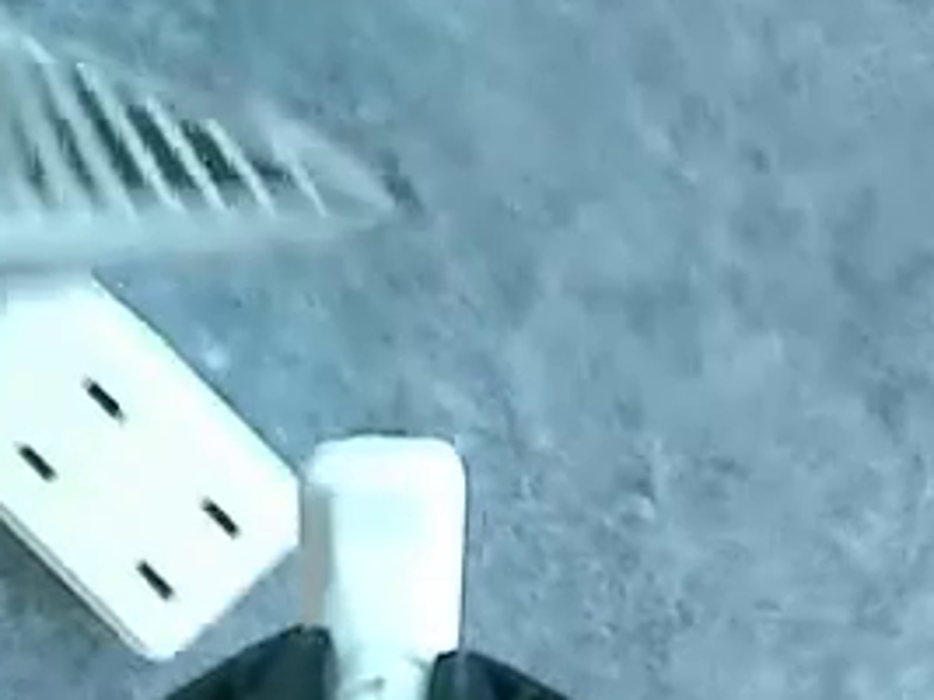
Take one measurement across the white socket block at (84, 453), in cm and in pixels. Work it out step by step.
True size ≈ 3.2 cm
Edge pixels: (8, 530), (181, 357)
Size in the image = √((181 - 8)² + (530 - 357)²) = 245 px
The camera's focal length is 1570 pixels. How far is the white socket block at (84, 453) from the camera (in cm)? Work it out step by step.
Depth = focal length · true size / size in the image = 1570 · 3.2 / 245 = 20.5 cm
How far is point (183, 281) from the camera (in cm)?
22.3
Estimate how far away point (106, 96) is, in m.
0.113
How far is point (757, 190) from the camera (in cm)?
22.8
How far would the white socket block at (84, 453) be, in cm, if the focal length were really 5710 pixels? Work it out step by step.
Depth = focal length · true size / size in the image = 5710 · 3.2 / 245 = 74.6 cm
